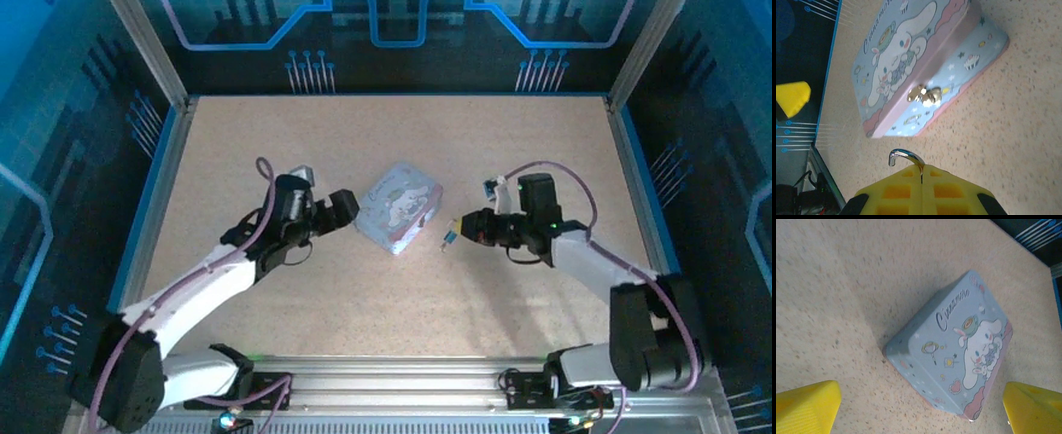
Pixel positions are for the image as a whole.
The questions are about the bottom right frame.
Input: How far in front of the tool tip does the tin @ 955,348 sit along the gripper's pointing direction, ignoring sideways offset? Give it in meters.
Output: 0.104 meters
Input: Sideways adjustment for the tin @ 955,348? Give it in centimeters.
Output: 3.9 centimeters to the right
